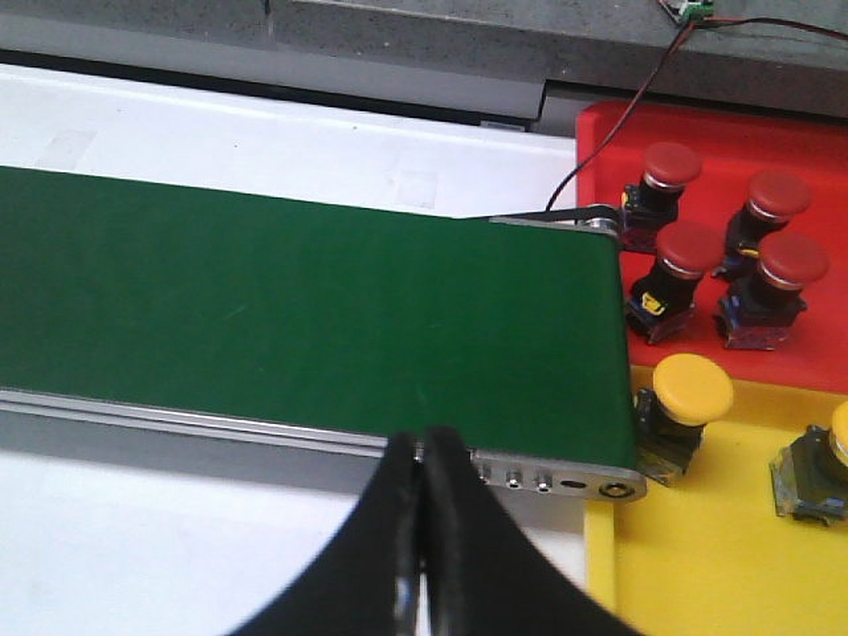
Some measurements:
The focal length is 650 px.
With the camera as the reference point, is the red tray at (737, 145) closer or farther than the yellow button at (693, 387)? Answer: farther
If the robot picked up the yellow tray at (698, 557) and carried it to the red tray at (737, 145), would that object end up farther from the camera or closer to it than where it started? Answer: farther
camera frame: the location of the red button at (672, 164) relative to the red tray at (737, 145), as left/right, up/down, forward/back distances? Use centimeters. Positive means left and down and forward. Answer: [9.6, 4.0, -11.3]
Would the yellow button at (693, 387) be too wide to fit between fingers spread 2 centimetres apart? Answer: yes
In this gripper camera view, is the red button at (672, 164) narrow enough to fit between fingers that open to 7 centimetres? Answer: yes
To put the red button at (672, 164) at the yellow button at (693, 387), which way in the frame must it move? Answer with up or down. Answer: down
